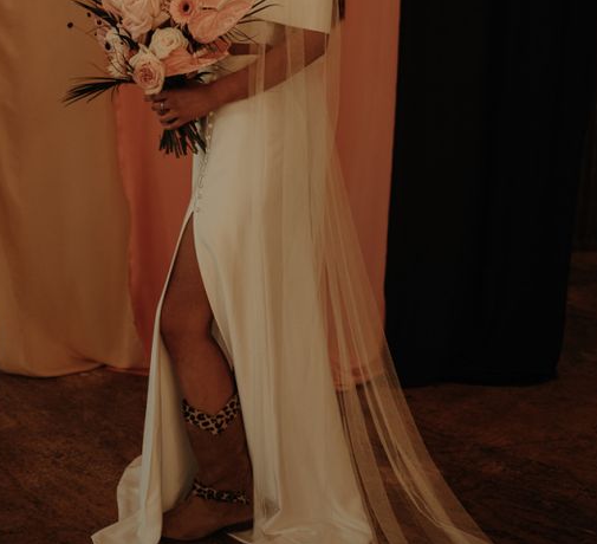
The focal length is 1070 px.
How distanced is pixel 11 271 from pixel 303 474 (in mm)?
1620

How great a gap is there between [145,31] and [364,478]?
1.12 metres

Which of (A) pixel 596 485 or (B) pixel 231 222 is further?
(A) pixel 596 485

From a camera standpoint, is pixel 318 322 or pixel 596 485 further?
pixel 596 485

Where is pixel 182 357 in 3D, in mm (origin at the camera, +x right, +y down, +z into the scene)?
(-270, 200, 2501)

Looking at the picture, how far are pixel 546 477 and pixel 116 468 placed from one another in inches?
47.1

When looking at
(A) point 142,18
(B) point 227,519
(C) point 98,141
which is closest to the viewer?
(A) point 142,18

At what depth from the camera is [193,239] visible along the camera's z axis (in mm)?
2494

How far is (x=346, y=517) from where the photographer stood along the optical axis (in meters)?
2.49

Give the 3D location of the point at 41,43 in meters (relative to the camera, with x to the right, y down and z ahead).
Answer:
(-0.86, -0.76, 3.57)

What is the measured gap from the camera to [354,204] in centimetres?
370

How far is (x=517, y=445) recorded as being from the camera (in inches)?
127

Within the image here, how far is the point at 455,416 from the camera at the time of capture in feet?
11.4

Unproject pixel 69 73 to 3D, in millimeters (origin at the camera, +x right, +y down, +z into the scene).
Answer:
(-774, -668, 3608)

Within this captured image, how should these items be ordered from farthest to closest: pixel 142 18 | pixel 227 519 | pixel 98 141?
pixel 98 141 > pixel 227 519 > pixel 142 18

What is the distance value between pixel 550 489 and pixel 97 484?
1.22 m

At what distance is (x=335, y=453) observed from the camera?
250 centimetres

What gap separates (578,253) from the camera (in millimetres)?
5972

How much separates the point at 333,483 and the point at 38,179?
1.70 m

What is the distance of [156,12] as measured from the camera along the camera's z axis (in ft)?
7.18

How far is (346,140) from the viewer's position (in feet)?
12.2

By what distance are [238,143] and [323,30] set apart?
316mm

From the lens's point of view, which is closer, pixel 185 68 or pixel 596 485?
pixel 185 68
